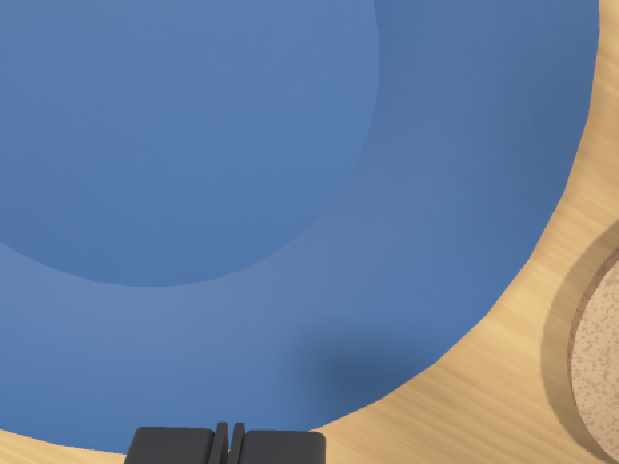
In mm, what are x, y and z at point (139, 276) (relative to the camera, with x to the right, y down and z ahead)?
(-38, 10, 169)

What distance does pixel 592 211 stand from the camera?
0.162 meters

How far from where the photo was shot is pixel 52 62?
14.9 cm

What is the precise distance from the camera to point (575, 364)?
17.5cm

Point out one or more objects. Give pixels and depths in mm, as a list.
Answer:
- plate (226, 150): 156 mm

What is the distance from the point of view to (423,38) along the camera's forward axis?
0.461ft

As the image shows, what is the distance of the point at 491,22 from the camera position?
0.443ft

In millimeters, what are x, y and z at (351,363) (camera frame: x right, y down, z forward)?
(9, 29, 166)

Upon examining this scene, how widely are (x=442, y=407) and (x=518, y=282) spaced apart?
3.9 centimetres

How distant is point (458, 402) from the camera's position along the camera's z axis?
186 millimetres

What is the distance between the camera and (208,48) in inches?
5.78

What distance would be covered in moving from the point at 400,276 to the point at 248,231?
0.034 metres

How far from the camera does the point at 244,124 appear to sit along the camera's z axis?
15.3cm
